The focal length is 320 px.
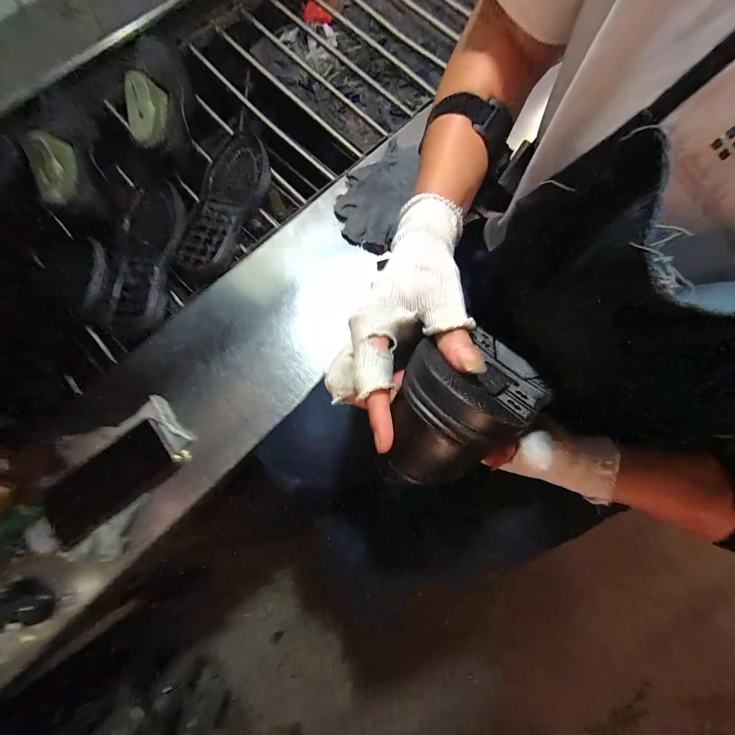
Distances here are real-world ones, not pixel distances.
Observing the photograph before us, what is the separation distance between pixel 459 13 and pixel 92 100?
764 millimetres

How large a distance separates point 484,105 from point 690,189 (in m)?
0.181

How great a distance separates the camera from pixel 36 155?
1.495 feet

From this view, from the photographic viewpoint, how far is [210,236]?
50.1 cm

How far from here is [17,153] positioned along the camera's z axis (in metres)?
0.516

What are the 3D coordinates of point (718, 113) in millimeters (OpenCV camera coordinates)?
(174, -126, 157)

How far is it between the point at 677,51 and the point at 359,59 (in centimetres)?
79.0

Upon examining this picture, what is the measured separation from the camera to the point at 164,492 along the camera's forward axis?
0.400 meters

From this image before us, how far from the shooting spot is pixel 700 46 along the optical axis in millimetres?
156

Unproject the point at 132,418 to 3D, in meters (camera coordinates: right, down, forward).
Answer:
(-0.306, 0.066, 0.413)

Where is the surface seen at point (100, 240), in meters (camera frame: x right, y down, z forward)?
(-0.405, -0.192, 0.479)

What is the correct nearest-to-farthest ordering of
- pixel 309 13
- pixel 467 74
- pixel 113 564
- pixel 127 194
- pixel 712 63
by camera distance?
1. pixel 712 63
2. pixel 467 74
3. pixel 113 564
4. pixel 127 194
5. pixel 309 13

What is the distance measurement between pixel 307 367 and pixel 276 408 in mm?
68

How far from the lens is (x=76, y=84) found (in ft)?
1.794

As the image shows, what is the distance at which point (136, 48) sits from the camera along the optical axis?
22.03 inches

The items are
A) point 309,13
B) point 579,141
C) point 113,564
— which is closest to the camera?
point 579,141

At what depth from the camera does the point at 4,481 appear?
0.384 meters

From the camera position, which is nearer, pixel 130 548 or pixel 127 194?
pixel 130 548

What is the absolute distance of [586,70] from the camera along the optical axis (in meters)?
0.200

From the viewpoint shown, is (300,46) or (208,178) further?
(300,46)

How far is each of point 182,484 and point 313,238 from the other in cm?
38.2

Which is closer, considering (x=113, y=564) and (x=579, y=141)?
(x=579, y=141)

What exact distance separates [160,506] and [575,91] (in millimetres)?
567
